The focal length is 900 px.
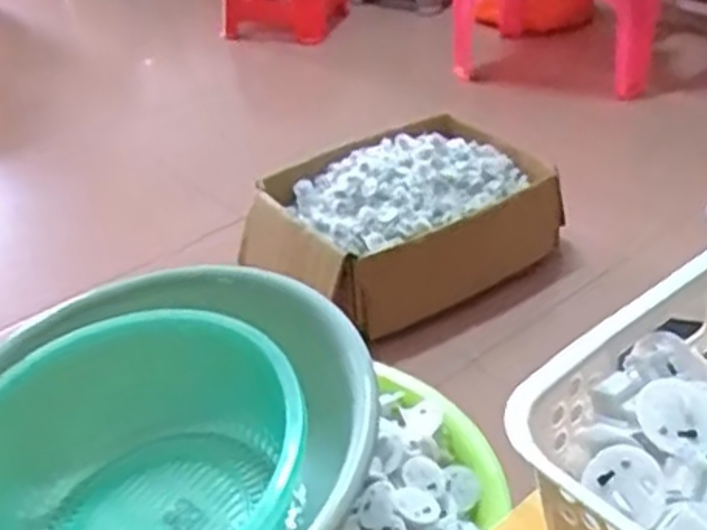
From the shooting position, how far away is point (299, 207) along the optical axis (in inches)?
63.12

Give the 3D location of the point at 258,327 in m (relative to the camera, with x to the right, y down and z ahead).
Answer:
(-0.064, 0.042, 0.605)

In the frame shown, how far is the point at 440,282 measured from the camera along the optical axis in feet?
4.76

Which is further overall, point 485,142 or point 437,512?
point 485,142

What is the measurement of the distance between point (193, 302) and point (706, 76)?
234.7 centimetres

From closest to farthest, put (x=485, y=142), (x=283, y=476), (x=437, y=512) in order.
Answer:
(x=283, y=476), (x=437, y=512), (x=485, y=142)

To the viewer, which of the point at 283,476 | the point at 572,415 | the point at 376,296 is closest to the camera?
the point at 572,415

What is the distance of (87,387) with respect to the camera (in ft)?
2.10

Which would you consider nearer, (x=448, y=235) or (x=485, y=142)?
(x=448, y=235)

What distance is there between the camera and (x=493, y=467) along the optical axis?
668mm

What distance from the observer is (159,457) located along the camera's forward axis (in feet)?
2.13

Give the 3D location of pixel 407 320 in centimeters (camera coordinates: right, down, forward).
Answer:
(8.8, 9.0, 144.9)

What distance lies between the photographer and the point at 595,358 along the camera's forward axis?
37.0 centimetres

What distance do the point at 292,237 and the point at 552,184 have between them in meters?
0.45

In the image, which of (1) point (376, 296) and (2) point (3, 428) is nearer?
(2) point (3, 428)

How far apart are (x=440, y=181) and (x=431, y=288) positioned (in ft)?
0.68

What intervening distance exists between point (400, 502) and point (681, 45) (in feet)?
7.44

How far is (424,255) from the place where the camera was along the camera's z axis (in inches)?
55.90

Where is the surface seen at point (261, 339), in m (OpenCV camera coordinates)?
(-0.059, 0.048, 0.583)

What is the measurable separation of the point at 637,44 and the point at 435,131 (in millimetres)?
818

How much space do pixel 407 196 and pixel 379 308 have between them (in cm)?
23.2

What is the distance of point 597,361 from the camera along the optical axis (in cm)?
37.1

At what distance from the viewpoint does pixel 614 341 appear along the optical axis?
0.38 m
